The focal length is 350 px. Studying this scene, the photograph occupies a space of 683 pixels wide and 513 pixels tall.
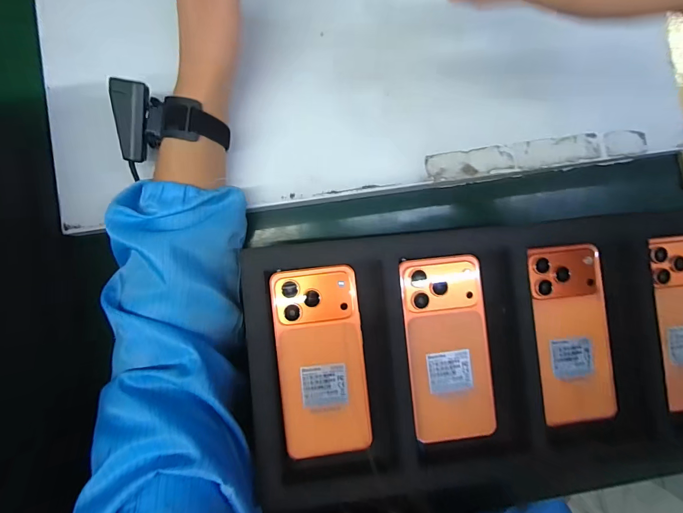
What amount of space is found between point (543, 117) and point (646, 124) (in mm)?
120

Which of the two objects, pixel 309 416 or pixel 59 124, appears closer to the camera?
pixel 309 416

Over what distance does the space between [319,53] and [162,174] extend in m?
0.214

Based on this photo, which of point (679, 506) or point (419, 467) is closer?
point (419, 467)

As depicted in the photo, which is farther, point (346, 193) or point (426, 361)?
point (346, 193)

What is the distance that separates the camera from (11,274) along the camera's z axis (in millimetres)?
277

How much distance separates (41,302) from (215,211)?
177 millimetres

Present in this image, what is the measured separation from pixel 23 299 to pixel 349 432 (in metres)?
0.300

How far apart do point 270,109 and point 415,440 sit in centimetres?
35.1

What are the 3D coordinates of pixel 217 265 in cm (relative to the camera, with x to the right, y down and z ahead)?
(-11.6, 0.8, 32.5)

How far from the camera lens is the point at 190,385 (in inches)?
10.89

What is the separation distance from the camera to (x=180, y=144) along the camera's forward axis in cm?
30.1

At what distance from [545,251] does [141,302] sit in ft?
1.173

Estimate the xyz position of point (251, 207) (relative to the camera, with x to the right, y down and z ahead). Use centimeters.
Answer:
(-9.4, -5.1, 36.1)

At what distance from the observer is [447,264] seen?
31.9 centimetres

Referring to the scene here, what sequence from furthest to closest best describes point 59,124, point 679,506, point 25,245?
1. point 679,506
2. point 59,124
3. point 25,245

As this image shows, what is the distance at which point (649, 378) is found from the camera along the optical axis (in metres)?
0.320

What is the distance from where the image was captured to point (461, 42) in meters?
0.370

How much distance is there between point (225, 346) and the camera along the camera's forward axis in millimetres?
336

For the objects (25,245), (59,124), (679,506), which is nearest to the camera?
(25,245)

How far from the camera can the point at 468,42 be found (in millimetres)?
369

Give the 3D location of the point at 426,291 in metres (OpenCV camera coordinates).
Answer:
(0.077, 0.031, 0.314)

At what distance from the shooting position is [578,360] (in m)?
0.323
